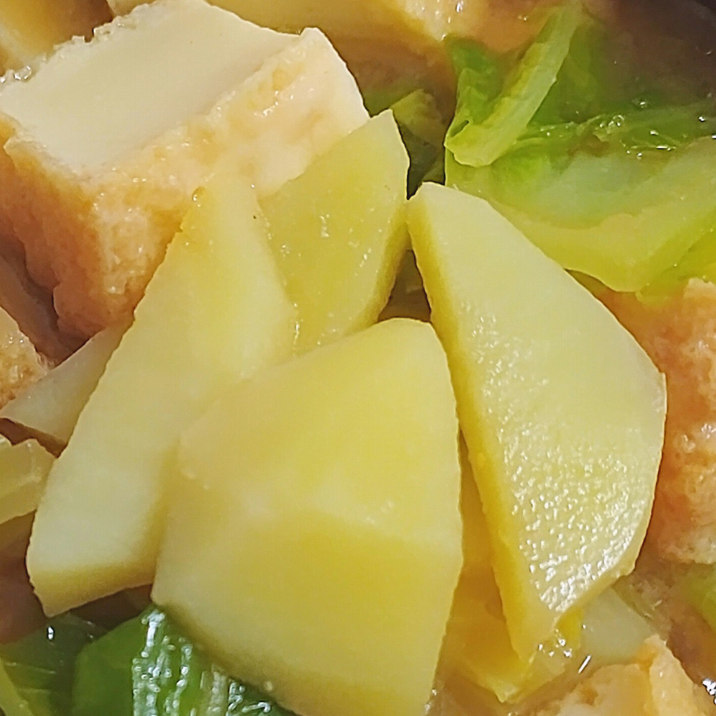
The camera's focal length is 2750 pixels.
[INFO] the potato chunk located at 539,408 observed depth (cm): 22.8
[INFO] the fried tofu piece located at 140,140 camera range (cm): 24.6
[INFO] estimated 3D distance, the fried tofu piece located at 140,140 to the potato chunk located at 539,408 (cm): 4.4
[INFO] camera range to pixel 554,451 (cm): 22.7
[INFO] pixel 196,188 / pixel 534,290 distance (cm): 3.1
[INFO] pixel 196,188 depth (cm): 24.2
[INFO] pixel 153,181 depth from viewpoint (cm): 24.0
